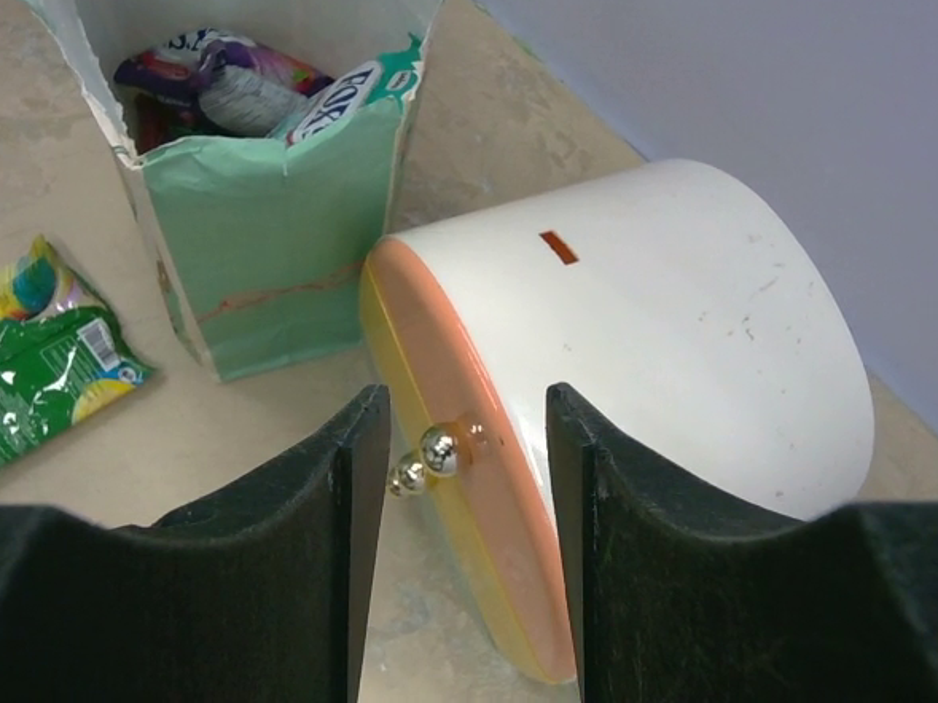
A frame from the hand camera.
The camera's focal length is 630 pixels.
From the end effector fingertips to the green packet @ x=42, y=359 it is 38.8 centimetres.
The separation between the fingertips and the bag @ x=261, y=228 measures 17.1 centimetres.
